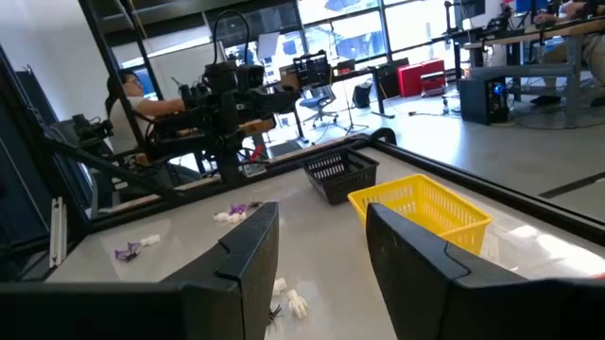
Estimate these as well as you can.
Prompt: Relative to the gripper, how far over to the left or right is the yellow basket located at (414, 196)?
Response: In the left-right direction, the yellow basket located at (414, 196) is displaced from the claw by 5.8 in right.

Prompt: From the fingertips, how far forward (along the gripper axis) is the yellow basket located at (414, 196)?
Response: The along-axis distance from the fingertips to the yellow basket located at (414, 196) works out to 11.9 in.

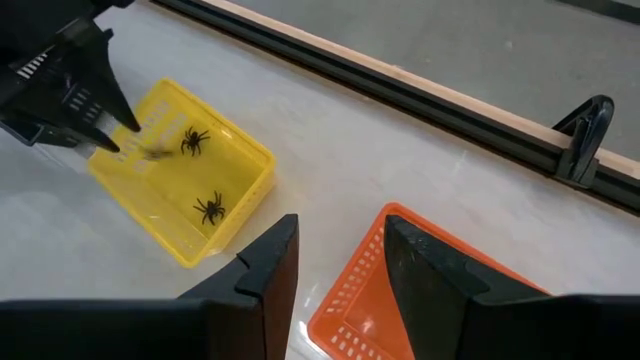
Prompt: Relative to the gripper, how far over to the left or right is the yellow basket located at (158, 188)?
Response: In the left-right direction, the yellow basket located at (158, 188) is displaced from the claw by 7.0 in left.

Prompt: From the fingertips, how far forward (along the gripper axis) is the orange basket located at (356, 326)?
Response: The along-axis distance from the fingertips to the orange basket located at (356, 326) works out to 4.5 in.

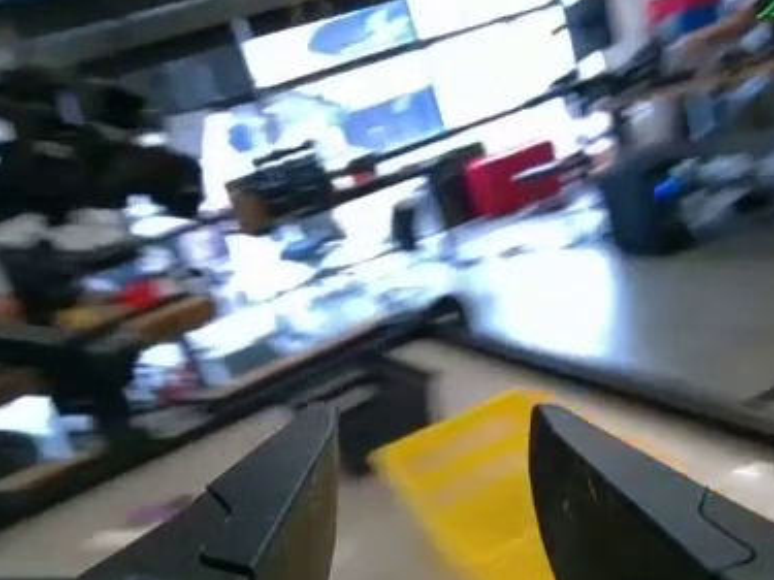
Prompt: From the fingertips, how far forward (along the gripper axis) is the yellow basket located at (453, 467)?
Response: The along-axis distance from the fingertips to the yellow basket located at (453, 467) works out to 11.5 in.

